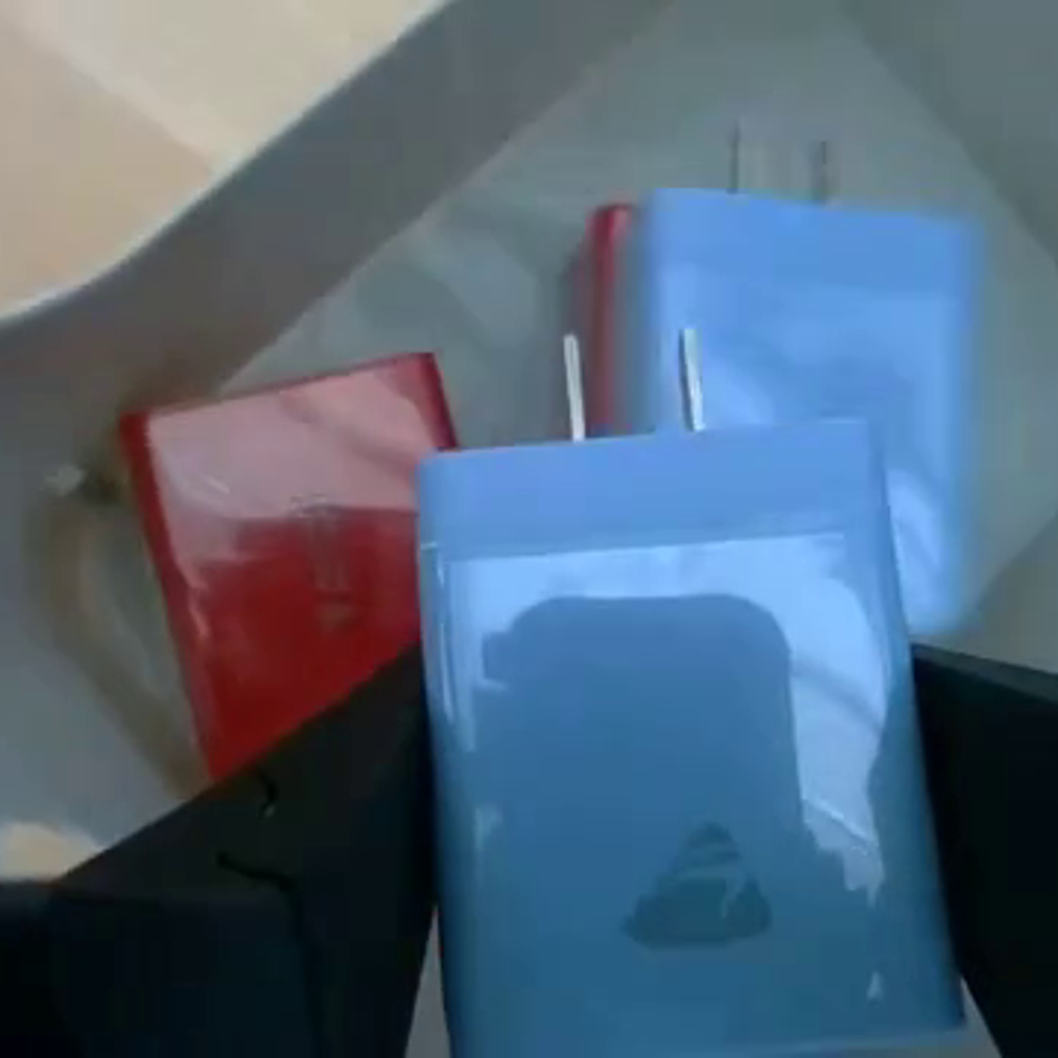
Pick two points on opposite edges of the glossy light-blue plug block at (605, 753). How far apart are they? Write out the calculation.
Real size ~ 4.1 cm
Endpoints: (436, 767), (914, 730)
Size in the image = sqrt((914 - 436)**2 + (767 - 730)**2) = 479 px
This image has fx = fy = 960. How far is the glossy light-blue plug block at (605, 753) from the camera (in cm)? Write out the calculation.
Distance = focal length * real size / size in the image = 960 * 4.1 / 479 = 8.2 cm
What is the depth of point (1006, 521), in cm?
18.3
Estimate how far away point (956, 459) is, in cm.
12.5
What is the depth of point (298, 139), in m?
0.11
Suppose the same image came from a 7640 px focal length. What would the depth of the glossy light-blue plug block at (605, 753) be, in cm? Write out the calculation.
Distance = focal length * real size / size in the image = 7640 * 4.1 / 479 = 65.4 cm
